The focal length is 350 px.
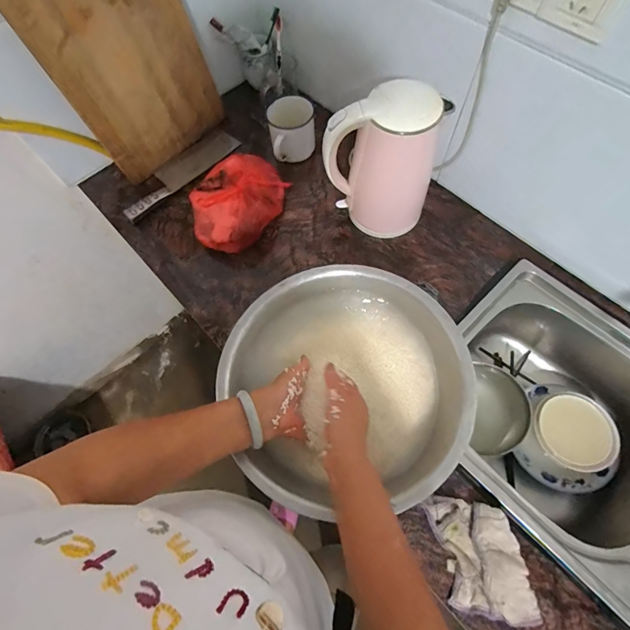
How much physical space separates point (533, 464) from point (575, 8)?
0.729 m

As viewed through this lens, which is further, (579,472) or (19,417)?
(19,417)

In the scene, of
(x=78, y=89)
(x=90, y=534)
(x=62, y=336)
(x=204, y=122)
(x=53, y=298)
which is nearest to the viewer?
(x=90, y=534)

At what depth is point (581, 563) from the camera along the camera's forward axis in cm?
49.1

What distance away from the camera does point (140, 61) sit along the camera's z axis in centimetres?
66.8

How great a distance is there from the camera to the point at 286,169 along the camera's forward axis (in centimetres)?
81.9

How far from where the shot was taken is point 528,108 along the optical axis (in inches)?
24.40

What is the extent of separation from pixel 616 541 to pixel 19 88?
1.306 metres

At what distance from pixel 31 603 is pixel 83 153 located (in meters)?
0.868

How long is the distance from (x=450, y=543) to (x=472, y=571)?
4.0 centimetres

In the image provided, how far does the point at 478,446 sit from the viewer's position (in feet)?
2.260

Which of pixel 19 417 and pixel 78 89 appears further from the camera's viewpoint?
pixel 19 417

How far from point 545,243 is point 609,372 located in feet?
0.938

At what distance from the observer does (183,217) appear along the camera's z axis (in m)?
0.774

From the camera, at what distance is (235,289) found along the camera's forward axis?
0.703 metres

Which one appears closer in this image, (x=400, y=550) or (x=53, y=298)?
(x=400, y=550)

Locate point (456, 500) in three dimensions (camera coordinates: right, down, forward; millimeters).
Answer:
(212, 278, 529)

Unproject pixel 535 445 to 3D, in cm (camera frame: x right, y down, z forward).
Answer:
(44.2, 26.2, 70.9)

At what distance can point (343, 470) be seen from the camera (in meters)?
0.384

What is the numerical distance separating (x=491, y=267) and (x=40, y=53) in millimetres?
852

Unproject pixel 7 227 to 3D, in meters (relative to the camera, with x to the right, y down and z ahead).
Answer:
(-0.692, -0.197, 0.795)

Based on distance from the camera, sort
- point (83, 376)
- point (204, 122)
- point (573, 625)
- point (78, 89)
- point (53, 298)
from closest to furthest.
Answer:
point (573, 625) < point (78, 89) < point (204, 122) < point (53, 298) < point (83, 376)

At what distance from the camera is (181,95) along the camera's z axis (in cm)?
75.7
